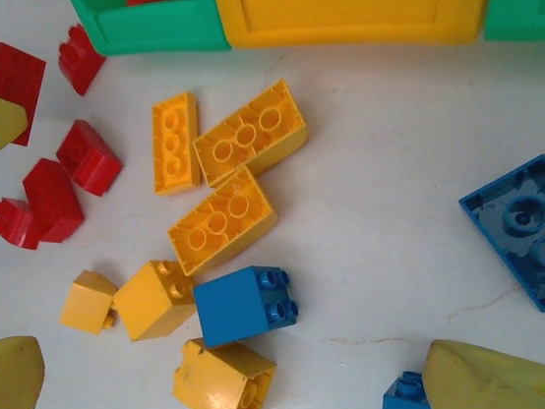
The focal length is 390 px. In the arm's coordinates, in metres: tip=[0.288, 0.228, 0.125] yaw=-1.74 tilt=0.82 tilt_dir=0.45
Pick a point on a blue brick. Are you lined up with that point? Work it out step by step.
Blue brick: at (245, 302)
Spot straight below the gripper: (355, 323)
Offset right in the image ≈ -0.044 m
Offset up in the image ≈ 0.010 m
Image right, in the arm's axes = (cos(yaw), sin(yaw)) = (cos(-1.74), sin(-1.74)) = (-0.168, -0.986)
Image up, in the arm's axes = (-sin(yaw), cos(yaw)) = (0.986, -0.168)
Move = offset right · image right + offset up · image up = -0.044 · (-0.168, -0.986) + 0.010 · (0.986, -0.168) = (0.017, 0.042) m
Goal = tip + move = (0.288, 0.228) + (0.017, 0.042) = (0.305, 0.270) m
Length of the move = √(0.017² + 0.042²) = 0.045 m
Lined up (within 0.02 m)? 0.045 ≥ 0.02, so no
